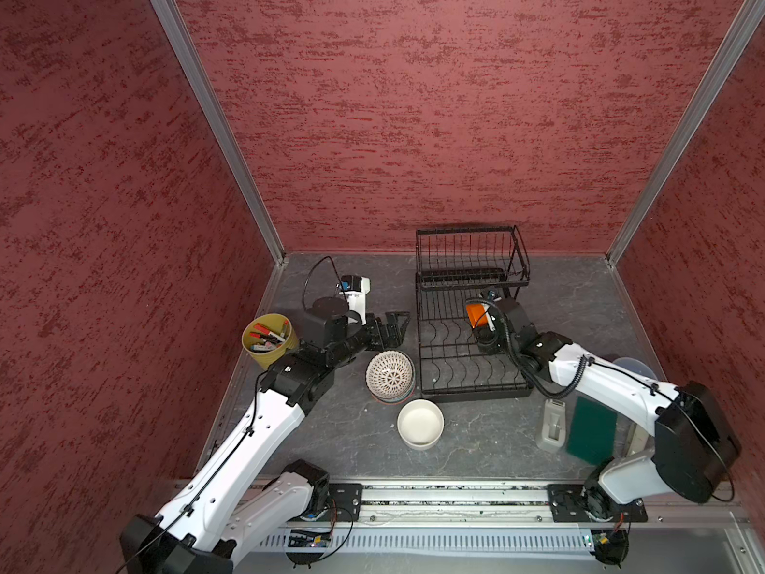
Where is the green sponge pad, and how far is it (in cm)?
(592, 434), 85.2 cm
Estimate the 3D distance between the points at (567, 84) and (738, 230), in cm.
50.8
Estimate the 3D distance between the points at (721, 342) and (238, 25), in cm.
129.0
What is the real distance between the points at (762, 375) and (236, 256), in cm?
130.4
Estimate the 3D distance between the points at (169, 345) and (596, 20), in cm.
114.3
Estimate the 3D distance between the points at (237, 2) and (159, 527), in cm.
92.1
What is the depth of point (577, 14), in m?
0.731
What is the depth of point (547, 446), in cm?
80.7
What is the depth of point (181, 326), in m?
0.785
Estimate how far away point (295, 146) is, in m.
0.966
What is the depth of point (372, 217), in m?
1.154
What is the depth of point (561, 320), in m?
1.072
